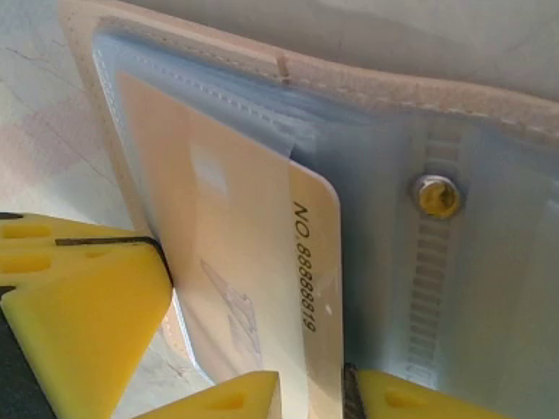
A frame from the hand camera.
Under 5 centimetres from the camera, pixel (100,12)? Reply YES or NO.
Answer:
NO
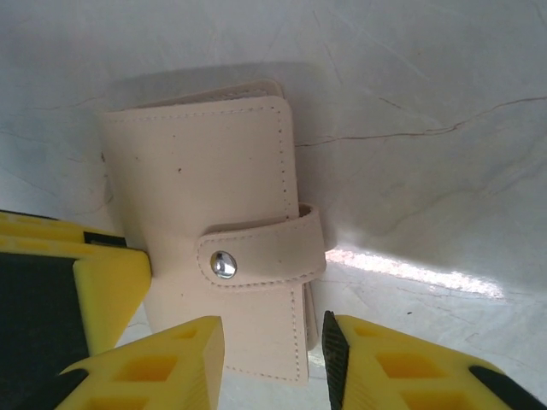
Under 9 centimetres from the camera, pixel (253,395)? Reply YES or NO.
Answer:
NO
